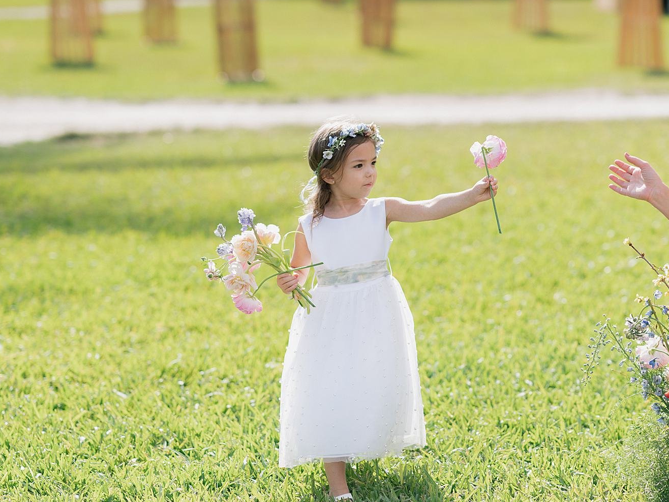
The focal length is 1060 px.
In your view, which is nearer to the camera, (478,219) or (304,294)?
(304,294)

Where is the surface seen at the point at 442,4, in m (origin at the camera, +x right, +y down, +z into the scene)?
(2.65, -6.03, 25.89)

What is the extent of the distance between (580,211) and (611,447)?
11.8 ft

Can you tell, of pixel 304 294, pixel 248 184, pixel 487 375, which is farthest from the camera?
pixel 248 184

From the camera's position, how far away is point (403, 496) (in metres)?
3.39

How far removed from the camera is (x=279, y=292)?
231 inches

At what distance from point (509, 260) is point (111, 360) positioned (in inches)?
97.7

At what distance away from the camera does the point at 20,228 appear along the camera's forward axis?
7.24m

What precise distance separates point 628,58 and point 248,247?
12329 mm

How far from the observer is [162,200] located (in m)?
7.89

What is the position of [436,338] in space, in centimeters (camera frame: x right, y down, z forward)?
(48, 41, 494)

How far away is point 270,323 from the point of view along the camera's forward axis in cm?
532

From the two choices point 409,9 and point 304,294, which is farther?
point 409,9

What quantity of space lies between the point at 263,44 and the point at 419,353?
14313mm

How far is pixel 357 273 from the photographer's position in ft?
11.3

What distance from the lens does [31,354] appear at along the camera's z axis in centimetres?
491

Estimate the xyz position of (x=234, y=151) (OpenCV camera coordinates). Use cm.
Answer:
(-91, -90, 968)

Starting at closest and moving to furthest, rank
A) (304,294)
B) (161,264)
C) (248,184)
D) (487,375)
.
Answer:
(304,294) → (487,375) → (161,264) → (248,184)

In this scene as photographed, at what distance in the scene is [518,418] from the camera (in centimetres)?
399

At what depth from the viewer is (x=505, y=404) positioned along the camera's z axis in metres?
4.13

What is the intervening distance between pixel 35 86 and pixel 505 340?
35.1ft

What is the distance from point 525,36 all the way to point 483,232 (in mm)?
13193
